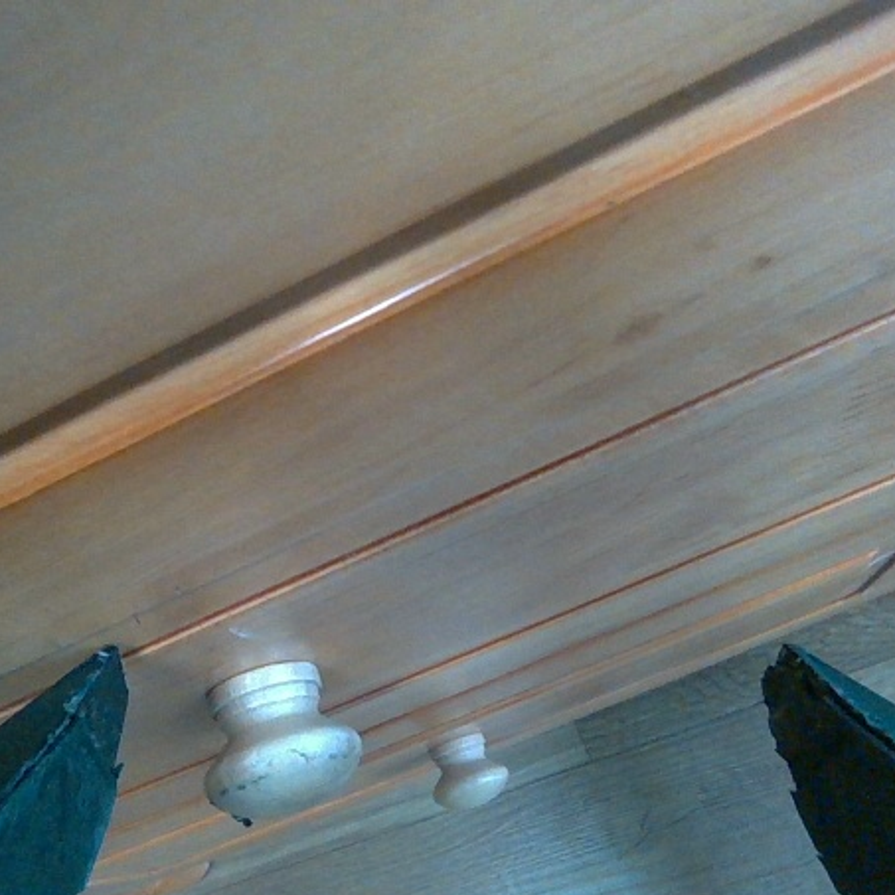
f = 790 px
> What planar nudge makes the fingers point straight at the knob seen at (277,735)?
In the plane at right angles to the fingers, the tool must move to align with the knob seen at (277,735) by 0.8in left and 0.7in down.
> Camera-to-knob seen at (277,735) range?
The camera sees the knob seen at (277,735) at a depth of 4.4in.
